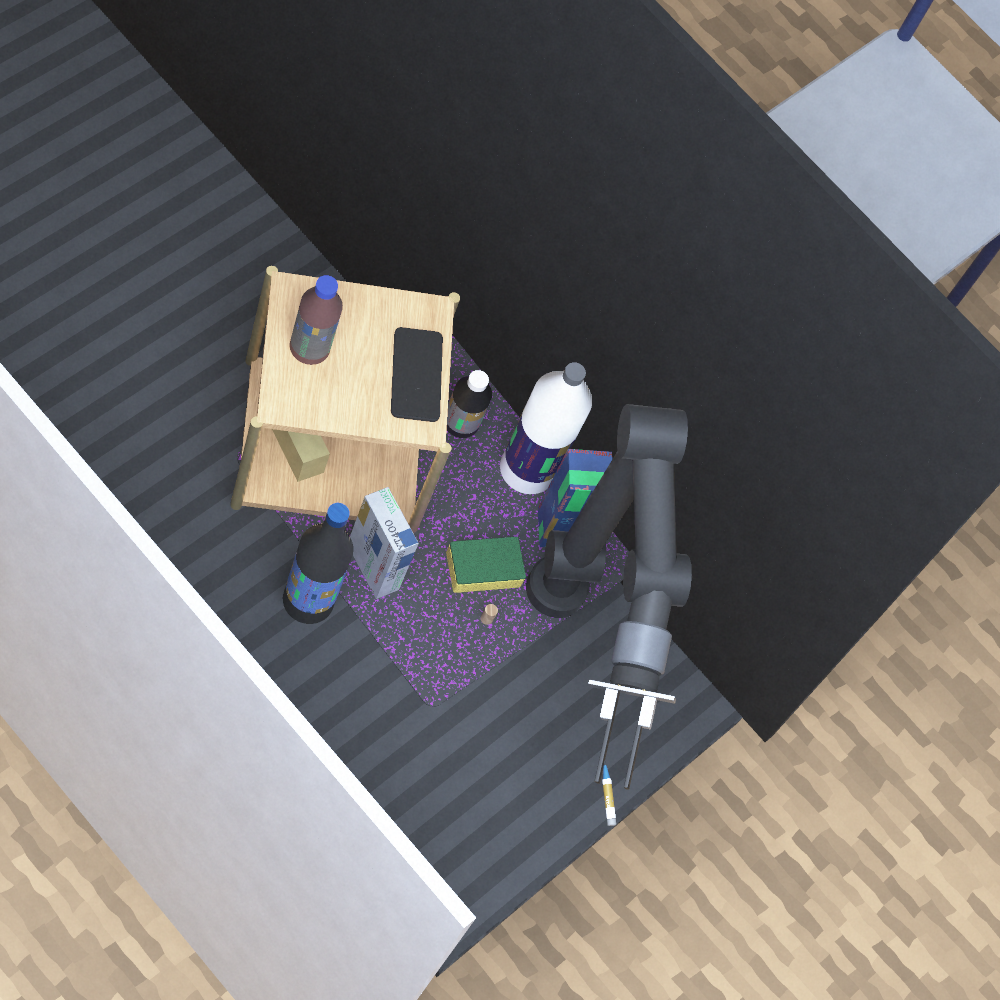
Prompt: The box at (382, 542) is how far from the camera in meters?
Response: 3.35 meters

Prompt: Determine whether the marker at (608, 797) is located at a distance greater than 1.3 meters from the camera. Return a boolean.
Response: True

Prompt: What distance is the point at (188, 299) from the camera at in meters?
Response: 3.62 meters

